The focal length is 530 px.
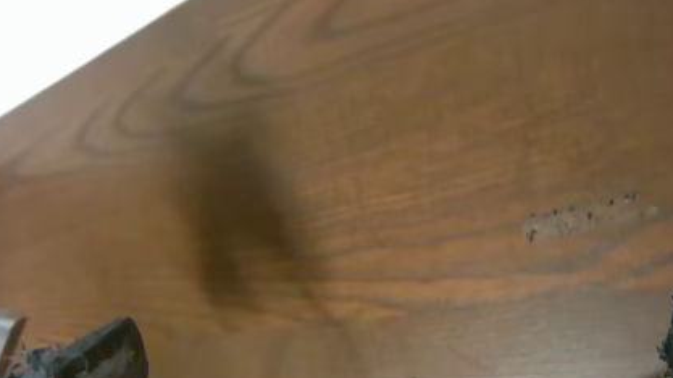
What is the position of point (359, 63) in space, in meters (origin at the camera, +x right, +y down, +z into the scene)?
(0.020, -0.103, 0.430)

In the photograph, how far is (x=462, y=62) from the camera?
372mm

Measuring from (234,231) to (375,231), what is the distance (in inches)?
6.24

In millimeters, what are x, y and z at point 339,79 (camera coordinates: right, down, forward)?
(4, -92, 441)

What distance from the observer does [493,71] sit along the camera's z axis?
1.172 feet

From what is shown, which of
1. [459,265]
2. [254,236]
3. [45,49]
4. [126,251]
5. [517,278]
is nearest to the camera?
[517,278]

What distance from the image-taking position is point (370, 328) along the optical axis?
0.41 metres

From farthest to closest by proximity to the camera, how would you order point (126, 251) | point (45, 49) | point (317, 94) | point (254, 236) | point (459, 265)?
point (45, 49) → point (126, 251) → point (254, 236) → point (317, 94) → point (459, 265)

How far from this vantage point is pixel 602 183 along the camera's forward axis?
1.010ft

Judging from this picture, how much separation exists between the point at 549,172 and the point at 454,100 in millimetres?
87

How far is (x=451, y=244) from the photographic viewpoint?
0.37 metres

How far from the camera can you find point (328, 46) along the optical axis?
45.2 centimetres

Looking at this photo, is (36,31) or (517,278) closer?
(517,278)

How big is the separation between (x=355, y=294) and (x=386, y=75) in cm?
17.6

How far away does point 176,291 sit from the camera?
1.821ft

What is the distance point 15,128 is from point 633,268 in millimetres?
836

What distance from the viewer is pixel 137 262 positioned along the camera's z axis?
60.0 cm

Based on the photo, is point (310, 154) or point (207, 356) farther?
point (207, 356)

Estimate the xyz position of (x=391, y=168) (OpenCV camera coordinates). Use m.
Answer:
(0.043, -0.016, 0.404)

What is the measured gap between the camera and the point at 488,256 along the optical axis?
35.1 cm

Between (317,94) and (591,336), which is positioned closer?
(591,336)

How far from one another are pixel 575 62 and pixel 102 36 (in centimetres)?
54.4

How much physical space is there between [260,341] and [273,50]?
264mm
